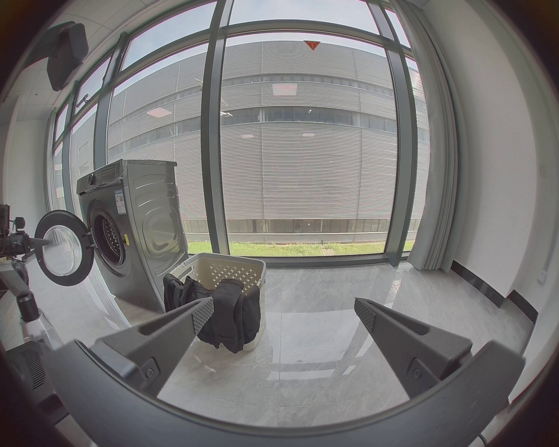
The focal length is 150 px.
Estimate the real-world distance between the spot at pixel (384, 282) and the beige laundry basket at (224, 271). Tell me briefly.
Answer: Close to 1093 millimeters.
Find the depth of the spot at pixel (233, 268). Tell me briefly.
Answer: 695 millimeters or so.
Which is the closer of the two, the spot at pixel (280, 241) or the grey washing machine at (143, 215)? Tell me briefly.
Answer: The grey washing machine at (143, 215) is closest.
